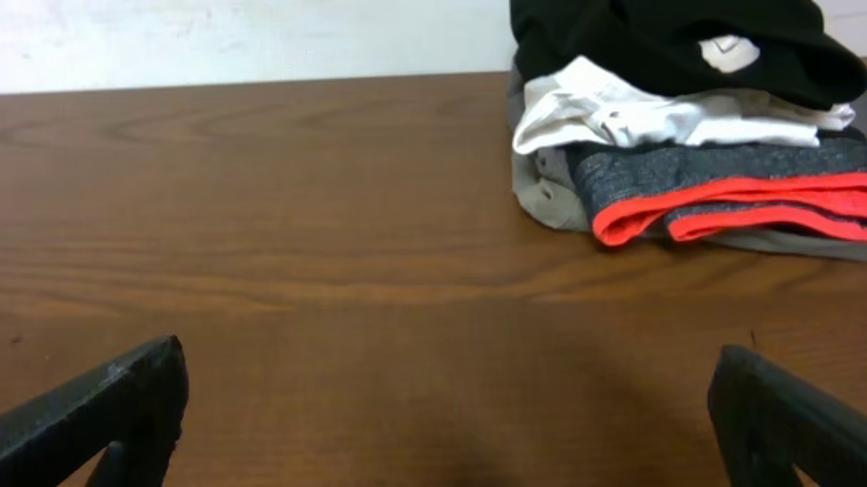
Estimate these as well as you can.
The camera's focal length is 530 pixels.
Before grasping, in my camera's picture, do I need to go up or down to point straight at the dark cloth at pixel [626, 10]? Up.
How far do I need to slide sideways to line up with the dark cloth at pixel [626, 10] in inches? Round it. Right by 4 in.
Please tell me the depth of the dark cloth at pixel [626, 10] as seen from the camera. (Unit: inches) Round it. Roughly 12 in.
